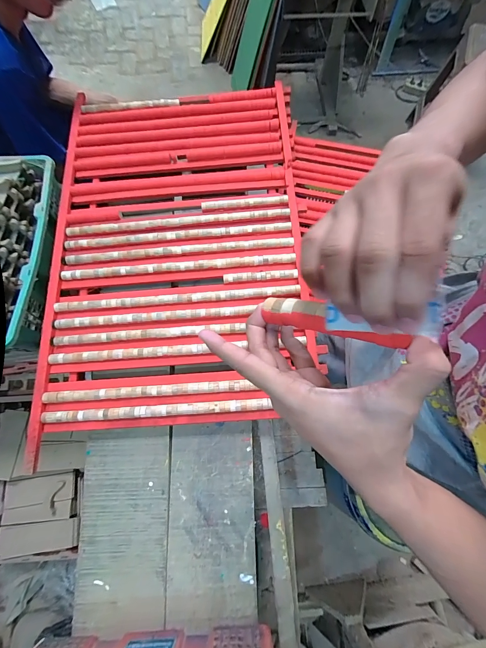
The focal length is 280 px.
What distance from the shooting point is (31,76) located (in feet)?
2.261

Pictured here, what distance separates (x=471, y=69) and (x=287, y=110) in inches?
25.16

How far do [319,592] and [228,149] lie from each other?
1.510 m

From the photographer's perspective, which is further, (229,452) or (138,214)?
(138,214)

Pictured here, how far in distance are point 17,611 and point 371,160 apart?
7.097 ft

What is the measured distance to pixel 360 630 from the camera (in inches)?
33.23

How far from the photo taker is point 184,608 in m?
0.545

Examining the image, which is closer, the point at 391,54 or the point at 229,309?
the point at 229,309

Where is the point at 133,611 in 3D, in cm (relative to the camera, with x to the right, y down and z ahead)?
(-21.3, 55.8, 54.5)

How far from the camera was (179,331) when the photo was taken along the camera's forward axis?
611mm

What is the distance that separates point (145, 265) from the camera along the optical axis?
2.157ft

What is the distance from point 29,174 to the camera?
0.720 metres

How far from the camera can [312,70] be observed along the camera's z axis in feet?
6.193

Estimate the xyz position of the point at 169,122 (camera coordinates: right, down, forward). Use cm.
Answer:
(-20.1, -55.2, 76.9)

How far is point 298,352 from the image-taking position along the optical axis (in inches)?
9.60

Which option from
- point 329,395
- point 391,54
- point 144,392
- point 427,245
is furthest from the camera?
point 391,54

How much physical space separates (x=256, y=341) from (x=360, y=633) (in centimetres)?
114.1

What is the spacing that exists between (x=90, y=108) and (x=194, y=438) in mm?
955

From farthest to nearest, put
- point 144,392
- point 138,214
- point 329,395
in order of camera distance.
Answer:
point 138,214 → point 144,392 → point 329,395

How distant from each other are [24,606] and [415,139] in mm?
1705

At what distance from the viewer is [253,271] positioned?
26.01 inches

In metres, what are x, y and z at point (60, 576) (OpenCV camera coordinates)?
(-0.676, 0.937, 1.041)

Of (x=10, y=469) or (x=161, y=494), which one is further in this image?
(x=10, y=469)
